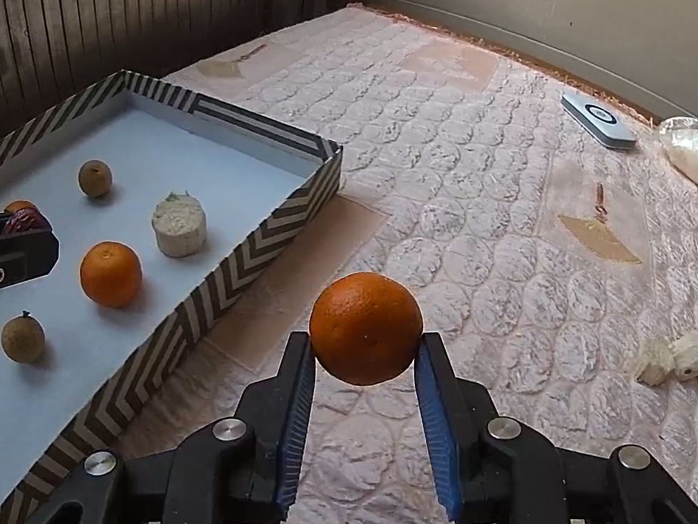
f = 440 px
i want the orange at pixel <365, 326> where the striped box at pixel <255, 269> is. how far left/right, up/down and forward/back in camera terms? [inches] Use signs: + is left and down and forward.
(2.1, -0.2, 4.4)
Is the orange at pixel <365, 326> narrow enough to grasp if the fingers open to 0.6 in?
no
